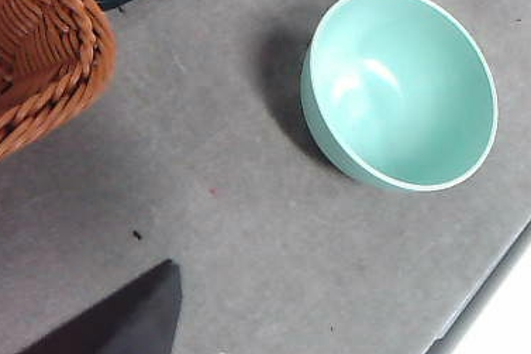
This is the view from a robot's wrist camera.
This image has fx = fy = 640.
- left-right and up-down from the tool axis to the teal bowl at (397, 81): Right 22 mm / down 49 mm
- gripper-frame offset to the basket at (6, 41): Left 165 mm / up 1 mm / forward 185 mm
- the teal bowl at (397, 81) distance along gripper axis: 289 mm
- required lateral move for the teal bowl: Right
